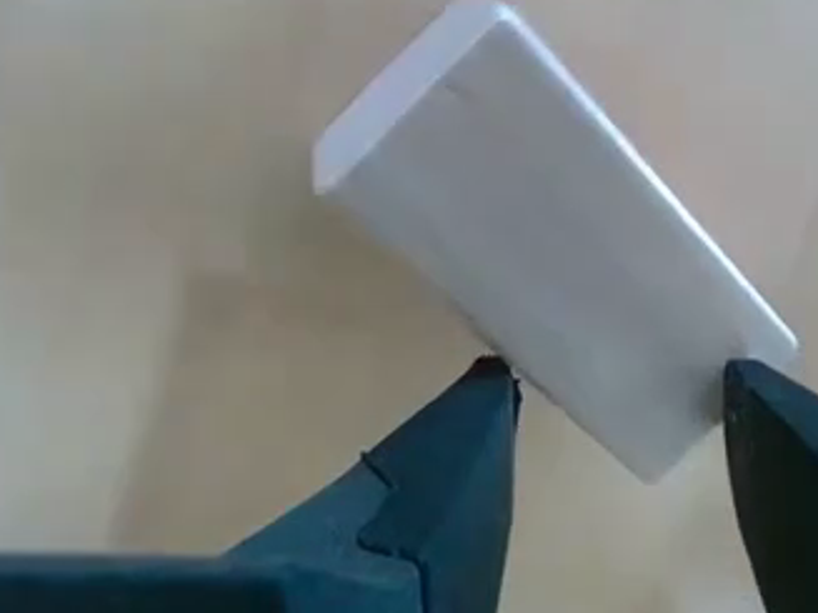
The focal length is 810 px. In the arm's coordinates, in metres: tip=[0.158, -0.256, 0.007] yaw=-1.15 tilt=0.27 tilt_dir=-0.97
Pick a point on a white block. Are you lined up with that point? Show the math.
White block: at (551, 268)
Going straight down, the gripper lands at: (607, 406)
Error right in the picture ~ -0.011 m
Error up in the picture ~ 0.025 m
Picture right, in the arm's axes = (cos(yaw), sin(yaw)) = (cos(-1.15), sin(-1.15)) = (0.408, -0.913)
Picture up, in the arm's axes = (-sin(yaw), cos(yaw)) = (0.913, 0.408)
Move = error right * picture right + error up * picture up = -0.011 * (0.408, -0.913) + 0.025 * (0.913, 0.408) = (0.018, 0.020) m
New position = tip + move = (0.158, -0.256) + (0.018, 0.020) = (0.176, -0.236) m
Length of the move = sqrt(0.018**2 + 0.020**2) = 0.027 m
Lined up (within 0.02 m)? 0.027 >= 0.02, so no
